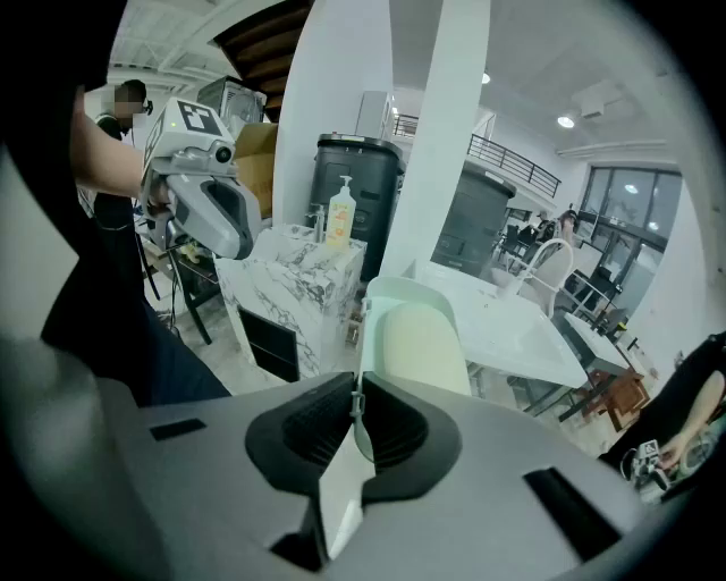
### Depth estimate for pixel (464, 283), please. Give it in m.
Maybe 0.680 m.

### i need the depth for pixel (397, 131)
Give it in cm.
Maybe 297.6 cm.

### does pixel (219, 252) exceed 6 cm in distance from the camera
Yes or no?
yes

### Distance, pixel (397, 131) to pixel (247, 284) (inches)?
About 174.5 in, straight-line.

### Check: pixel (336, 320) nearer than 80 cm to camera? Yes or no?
yes

